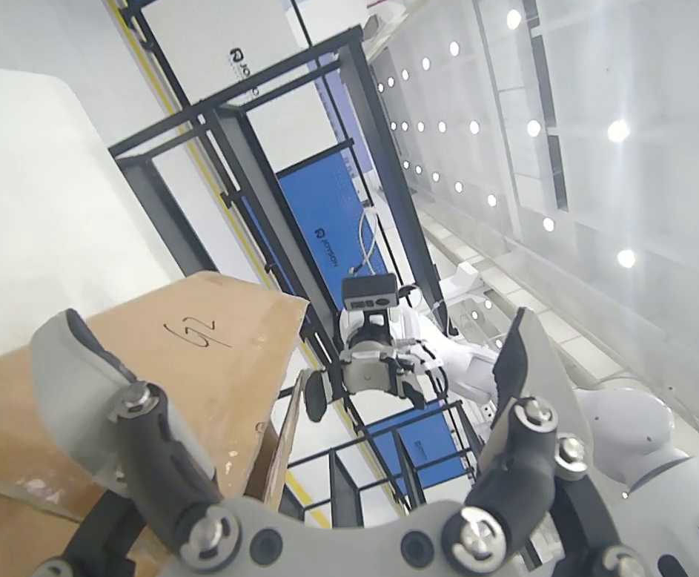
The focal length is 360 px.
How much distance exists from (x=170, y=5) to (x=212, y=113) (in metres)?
2.439

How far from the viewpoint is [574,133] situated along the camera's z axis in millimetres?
4384

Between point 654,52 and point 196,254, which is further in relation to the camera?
point 654,52

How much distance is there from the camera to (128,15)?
2308 mm

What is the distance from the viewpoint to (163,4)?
7.685 ft

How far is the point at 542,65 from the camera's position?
4.324 meters

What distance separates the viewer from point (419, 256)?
92.6cm

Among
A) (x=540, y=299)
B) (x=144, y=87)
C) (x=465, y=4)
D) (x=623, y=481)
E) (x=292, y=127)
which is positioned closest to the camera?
(x=623, y=481)

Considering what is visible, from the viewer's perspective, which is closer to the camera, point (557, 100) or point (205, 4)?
point (205, 4)

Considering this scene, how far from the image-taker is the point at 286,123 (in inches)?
108.86

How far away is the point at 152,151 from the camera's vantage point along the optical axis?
1.086m

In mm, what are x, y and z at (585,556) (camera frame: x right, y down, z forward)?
(48, 54, 67)

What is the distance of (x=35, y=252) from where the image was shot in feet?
1.189

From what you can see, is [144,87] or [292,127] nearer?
[144,87]

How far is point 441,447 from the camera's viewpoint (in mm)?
3820

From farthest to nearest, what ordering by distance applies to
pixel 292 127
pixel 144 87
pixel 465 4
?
1. pixel 465 4
2. pixel 292 127
3. pixel 144 87

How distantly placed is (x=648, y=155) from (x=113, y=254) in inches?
198.38

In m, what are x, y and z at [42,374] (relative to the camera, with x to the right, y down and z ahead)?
(-0.074, 0.021, 0.081)

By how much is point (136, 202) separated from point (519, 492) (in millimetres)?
701

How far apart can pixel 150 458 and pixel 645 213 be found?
541.3 centimetres

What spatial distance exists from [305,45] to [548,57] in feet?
10.869

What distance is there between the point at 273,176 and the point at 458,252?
19.788 feet

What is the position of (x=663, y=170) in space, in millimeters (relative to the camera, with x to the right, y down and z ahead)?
(3359, -1270, 3689)
